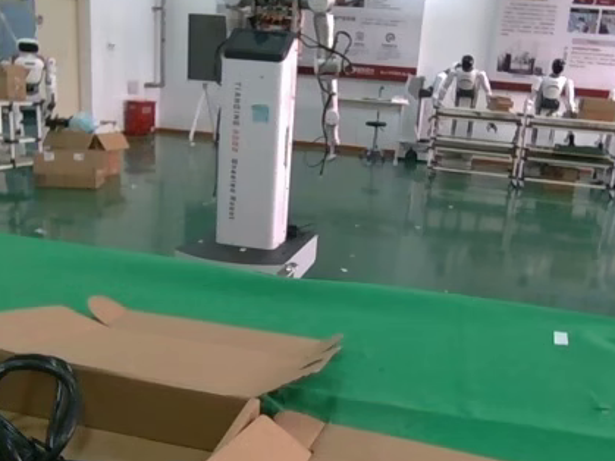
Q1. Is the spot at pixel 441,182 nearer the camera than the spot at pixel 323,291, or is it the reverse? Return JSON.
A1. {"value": "spot at pixel 323,291"}

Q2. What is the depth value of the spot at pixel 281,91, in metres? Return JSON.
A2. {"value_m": 2.45}

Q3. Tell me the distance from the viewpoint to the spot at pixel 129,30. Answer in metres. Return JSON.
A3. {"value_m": 6.89}

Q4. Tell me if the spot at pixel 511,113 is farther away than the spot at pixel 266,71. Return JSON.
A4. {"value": true}

